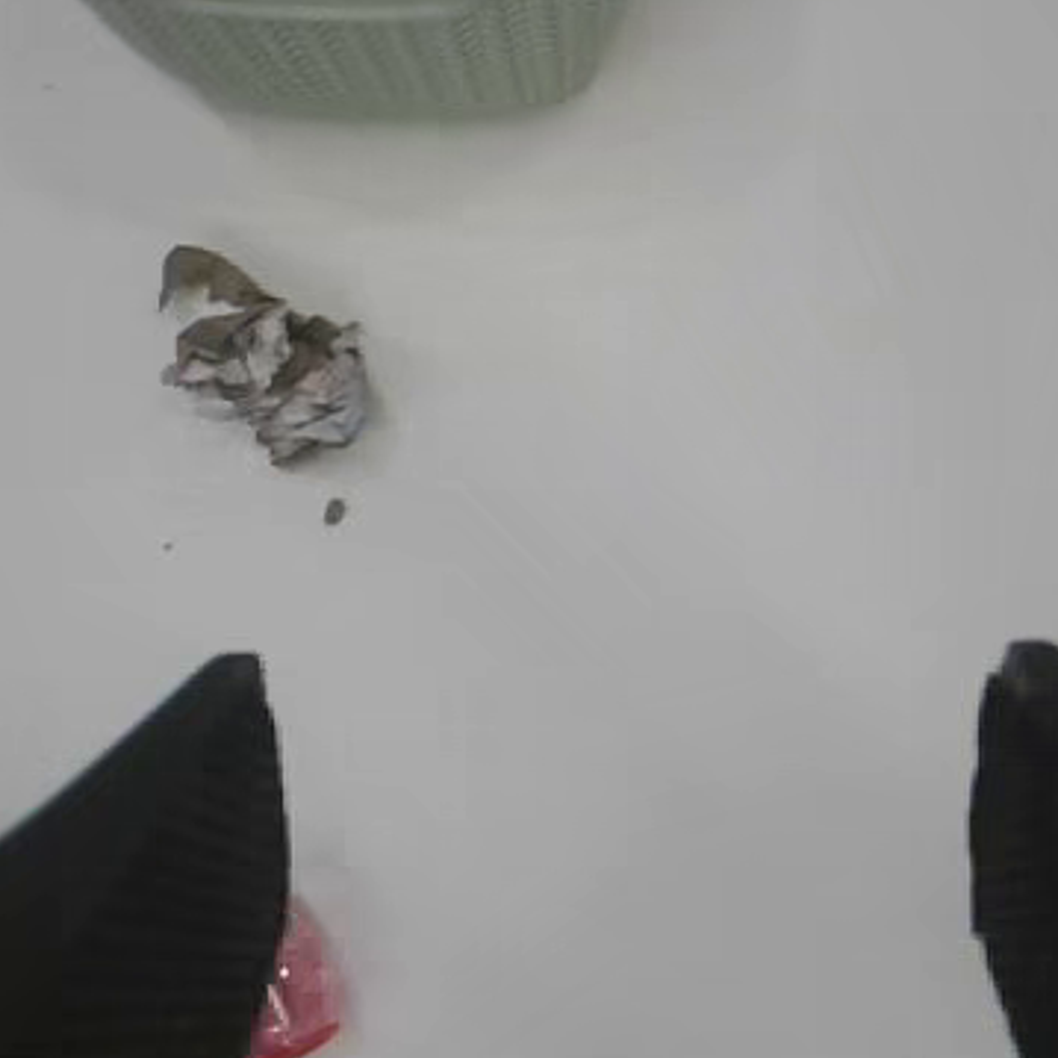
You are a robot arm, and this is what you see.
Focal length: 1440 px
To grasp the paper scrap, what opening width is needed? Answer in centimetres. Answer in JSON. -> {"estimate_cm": 3.2}
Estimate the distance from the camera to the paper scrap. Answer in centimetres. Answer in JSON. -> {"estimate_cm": 36.8}
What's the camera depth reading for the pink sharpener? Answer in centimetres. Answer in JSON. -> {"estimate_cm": 32.1}
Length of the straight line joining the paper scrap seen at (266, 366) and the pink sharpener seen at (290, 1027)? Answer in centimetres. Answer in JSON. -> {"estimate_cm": 15.5}
